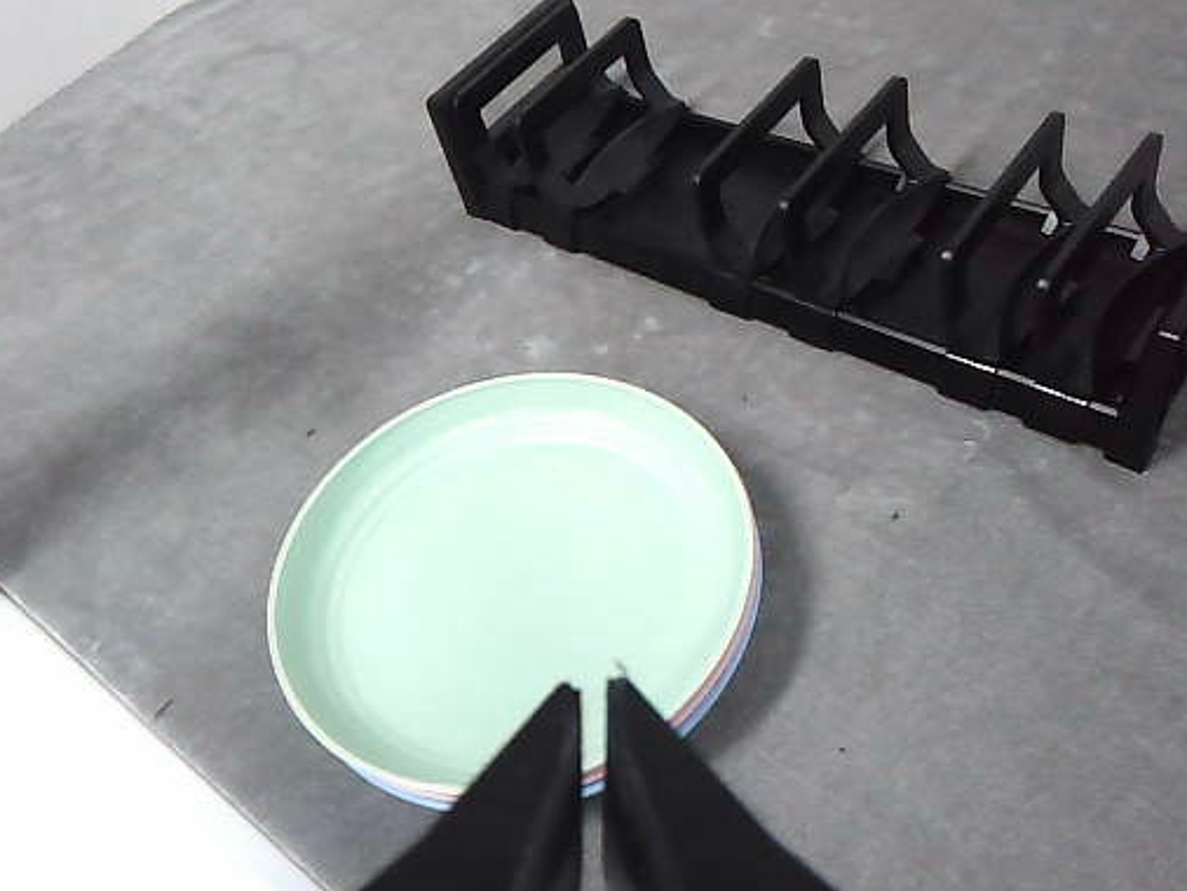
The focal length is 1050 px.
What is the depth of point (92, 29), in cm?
152.3
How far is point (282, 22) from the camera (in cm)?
84.7
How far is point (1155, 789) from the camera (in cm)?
36.0
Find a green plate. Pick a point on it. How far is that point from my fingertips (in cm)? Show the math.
Where the fingertips would meet: at (597, 717), depth: about 12.3 cm
Green plate: at (540, 531), depth: about 46.9 cm
Ahead = object depth - fingertip depth = 46.9 - 12.3 = 34.6 cm
Right of the fingertips: about -2.2 cm
Down from the fingertips: about 0.1 cm
Distance = sqrt(ahead^2 + right^2 + down^2) = sqrt(34.6^2 + (-2.2)^2 + 0.1^2) = 34.7 cm
